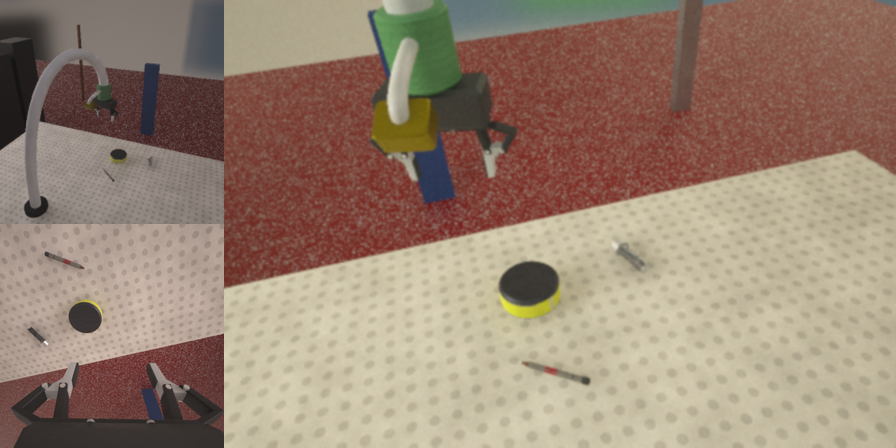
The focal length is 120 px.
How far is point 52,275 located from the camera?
287 millimetres

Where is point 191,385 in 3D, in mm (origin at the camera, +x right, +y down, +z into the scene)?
(1203, 760, 2003)

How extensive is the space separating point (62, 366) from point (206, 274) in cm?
48.9

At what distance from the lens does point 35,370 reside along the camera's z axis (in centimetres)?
44.1

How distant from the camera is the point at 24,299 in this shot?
31.1cm

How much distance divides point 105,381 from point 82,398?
0.573 meters

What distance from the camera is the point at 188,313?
1.167 ft

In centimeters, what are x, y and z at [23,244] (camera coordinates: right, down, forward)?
(-19.1, -19.5, 25.4)

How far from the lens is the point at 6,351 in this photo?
0.392 meters

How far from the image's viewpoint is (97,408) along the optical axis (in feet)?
7.401

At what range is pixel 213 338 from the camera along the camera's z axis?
1.571 m

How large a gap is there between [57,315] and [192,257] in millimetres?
350

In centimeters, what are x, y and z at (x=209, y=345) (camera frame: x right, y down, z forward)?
(117.2, 11.3, 161.8)

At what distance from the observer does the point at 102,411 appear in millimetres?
2299

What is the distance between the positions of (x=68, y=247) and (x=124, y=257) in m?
0.122

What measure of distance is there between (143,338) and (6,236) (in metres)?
0.408

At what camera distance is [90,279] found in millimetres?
298
